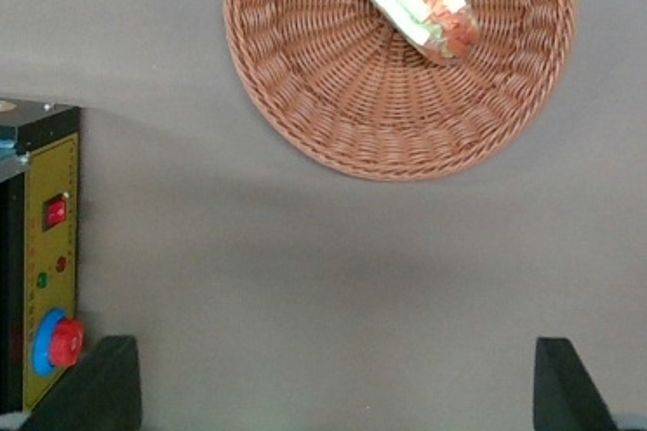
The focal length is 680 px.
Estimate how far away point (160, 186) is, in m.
0.640
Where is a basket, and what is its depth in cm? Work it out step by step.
Location: (284, 91)
Edges: (225, 0), (574, 0)
Size in pixels = 574 - 225 = 349 px
True size ≈ 29.0 cm
Distance = focal length * true size / size in pixels = 680 * 29.0 / 349 = 56.5 cm
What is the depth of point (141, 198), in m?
0.642
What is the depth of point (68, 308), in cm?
63.1
